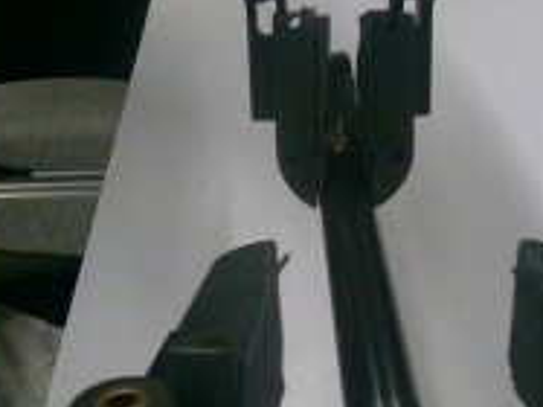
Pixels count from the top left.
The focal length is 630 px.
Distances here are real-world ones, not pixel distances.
Checking: how far is the spot at x=367, y=361 from the spot at x=65, y=172? Reply in plain English. -> The spot at x=367, y=361 and the spot at x=65, y=172 sit about 61.6 in from each other.
Work out how far the spot at x=312, y=222 is from the spot at x=262, y=228. Reply in plain English. -> The spot at x=312, y=222 and the spot at x=262, y=228 are 0.8 in apart.
What's the distance to the spot at x=251, y=332 from the camera position? Reply in plain English. -> The camera sees the spot at x=251, y=332 at a depth of 3.0 in.
What depth would a depth sensor at the camera report for the spot at x=262, y=228? Reply in plain English. -> Seen from the camera, the spot at x=262, y=228 lies at a depth of 10.1 in.
Find the depth of the spot at x=312, y=222. Reply in plain English. -> In camera coordinates, the spot at x=312, y=222 has a depth of 10.1 in.
Does the spot at x=335, y=367 sit beyond the 3 in mark from the camera? (yes/no) -> yes
